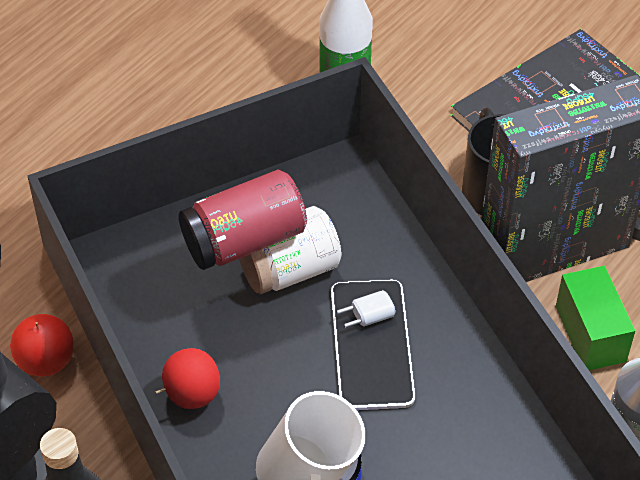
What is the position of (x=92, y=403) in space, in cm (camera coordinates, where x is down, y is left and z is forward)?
(16.9, 23.5, 158.4)

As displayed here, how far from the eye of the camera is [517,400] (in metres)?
1.584

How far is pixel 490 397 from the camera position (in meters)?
1.586

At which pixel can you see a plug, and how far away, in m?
(370, 309), 1.619 m

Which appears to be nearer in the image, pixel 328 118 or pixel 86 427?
pixel 86 427

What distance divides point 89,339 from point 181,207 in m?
0.204

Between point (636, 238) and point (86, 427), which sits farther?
point (636, 238)

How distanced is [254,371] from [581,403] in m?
0.343

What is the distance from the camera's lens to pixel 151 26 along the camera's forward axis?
1926mm

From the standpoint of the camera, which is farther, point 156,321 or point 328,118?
point 328,118

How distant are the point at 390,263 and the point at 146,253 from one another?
0.886 feet

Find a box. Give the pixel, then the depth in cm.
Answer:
(566, 179), 155.9 cm

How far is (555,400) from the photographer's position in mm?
1547

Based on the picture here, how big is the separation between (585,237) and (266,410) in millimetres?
394

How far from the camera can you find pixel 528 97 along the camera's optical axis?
6.000ft

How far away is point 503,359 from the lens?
1.615m

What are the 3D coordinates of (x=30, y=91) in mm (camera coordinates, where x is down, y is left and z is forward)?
(-180, 350, 1857)

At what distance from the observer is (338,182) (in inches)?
69.48

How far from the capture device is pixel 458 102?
5.983 ft
